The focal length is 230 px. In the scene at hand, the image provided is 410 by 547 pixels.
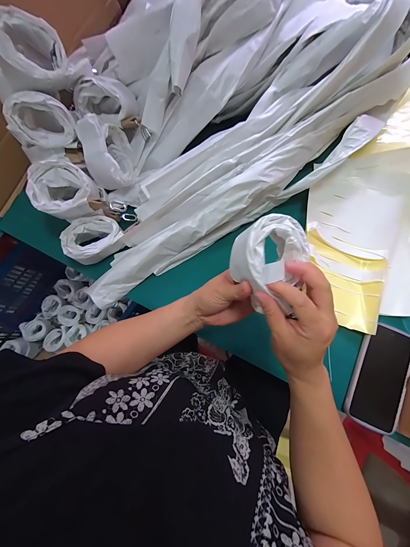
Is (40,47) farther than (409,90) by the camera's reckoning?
No

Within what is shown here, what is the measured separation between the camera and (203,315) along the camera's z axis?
330mm

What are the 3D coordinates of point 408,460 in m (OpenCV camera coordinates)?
(0.597, 0.546, 0.682)

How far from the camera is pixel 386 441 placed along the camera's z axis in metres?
0.791

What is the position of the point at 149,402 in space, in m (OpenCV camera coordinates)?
(-0.059, 0.138, 0.248)

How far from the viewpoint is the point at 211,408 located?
278 millimetres

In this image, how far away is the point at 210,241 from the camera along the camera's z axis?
46.1 centimetres

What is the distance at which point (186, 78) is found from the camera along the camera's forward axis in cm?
40.8

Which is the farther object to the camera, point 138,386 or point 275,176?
point 275,176

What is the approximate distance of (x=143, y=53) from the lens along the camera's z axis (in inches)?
17.06

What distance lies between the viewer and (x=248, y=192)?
41.1cm

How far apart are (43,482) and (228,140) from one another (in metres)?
0.490

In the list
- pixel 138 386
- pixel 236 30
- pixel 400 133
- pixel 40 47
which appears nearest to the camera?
pixel 138 386

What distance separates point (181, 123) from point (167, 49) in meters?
0.102

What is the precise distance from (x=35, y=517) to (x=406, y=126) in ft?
2.702

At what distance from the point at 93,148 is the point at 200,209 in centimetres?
21.5

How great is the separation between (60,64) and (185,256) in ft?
1.231

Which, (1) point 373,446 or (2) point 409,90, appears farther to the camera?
(1) point 373,446

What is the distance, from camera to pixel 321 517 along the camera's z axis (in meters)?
0.251

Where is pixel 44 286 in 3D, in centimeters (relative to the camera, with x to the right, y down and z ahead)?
(-74.9, 6.2, 108.8)

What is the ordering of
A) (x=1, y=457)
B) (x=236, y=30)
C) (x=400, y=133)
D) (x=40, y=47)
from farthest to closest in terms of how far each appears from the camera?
1. (x=400, y=133)
2. (x=236, y=30)
3. (x=40, y=47)
4. (x=1, y=457)

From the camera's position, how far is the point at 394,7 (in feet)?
1.265

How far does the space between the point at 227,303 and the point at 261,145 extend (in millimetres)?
291
